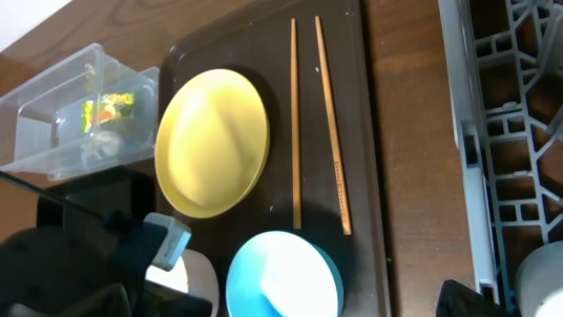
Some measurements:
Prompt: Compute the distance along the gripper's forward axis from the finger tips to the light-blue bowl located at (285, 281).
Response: 0.213 m

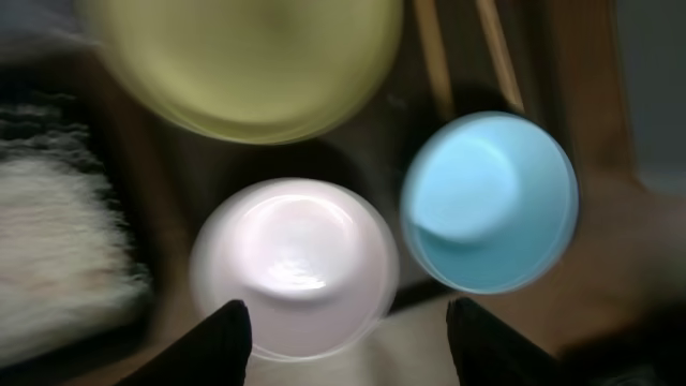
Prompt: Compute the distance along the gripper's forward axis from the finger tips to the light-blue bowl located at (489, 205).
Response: 0.177 m

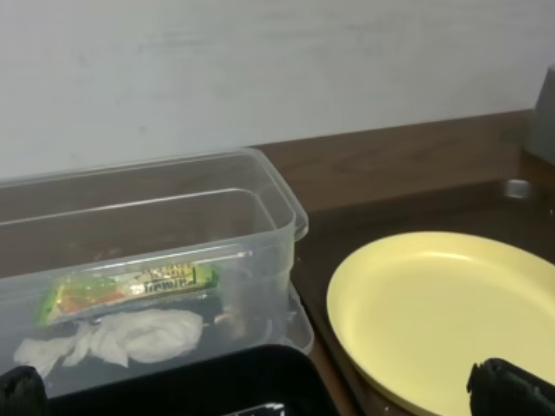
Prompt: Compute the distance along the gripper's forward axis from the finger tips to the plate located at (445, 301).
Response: 0.212 m

